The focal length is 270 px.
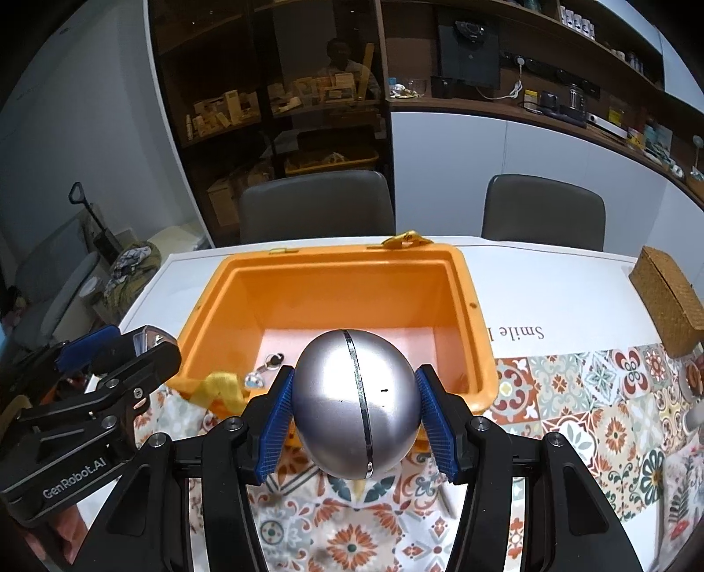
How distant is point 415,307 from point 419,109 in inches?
27.03

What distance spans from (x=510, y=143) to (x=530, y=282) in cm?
59.4

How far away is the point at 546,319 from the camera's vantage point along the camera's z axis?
0.377 metres

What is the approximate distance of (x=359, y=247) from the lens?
1.002ft

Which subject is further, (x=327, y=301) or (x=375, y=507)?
(x=327, y=301)

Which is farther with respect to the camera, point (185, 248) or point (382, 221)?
point (185, 248)

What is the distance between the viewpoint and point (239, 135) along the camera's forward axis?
1.153 metres

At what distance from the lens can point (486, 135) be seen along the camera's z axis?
2.266 ft

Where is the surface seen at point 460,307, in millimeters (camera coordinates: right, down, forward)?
(99, 4, 245)

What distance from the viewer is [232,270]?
0.323 metres

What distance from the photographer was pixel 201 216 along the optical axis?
3.417 feet

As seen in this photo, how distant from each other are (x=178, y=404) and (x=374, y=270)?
357 mm

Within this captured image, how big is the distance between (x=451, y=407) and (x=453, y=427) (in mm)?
11

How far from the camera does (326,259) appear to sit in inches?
12.21

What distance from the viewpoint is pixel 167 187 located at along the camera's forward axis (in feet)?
4.076

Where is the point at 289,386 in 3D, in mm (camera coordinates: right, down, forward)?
(-26, 33, 102)

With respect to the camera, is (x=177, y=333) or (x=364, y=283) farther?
(x=177, y=333)

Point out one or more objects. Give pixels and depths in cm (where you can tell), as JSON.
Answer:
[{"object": "white bench", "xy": [550, 273], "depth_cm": 45.0}, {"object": "woven box", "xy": [669, 295]}, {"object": "yellow strap", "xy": [220, 390], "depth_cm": 18.6}]
